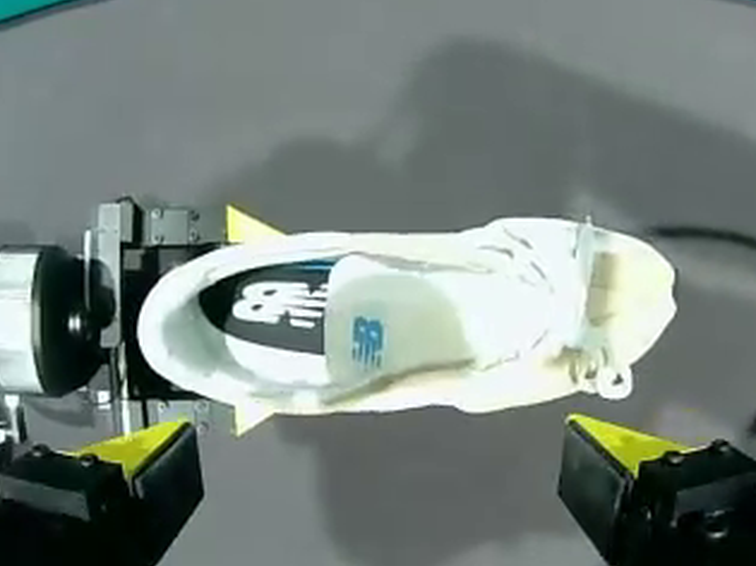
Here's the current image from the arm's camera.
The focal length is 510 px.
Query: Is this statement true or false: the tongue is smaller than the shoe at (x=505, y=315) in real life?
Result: true
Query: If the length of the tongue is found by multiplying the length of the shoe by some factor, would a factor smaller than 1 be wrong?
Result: no
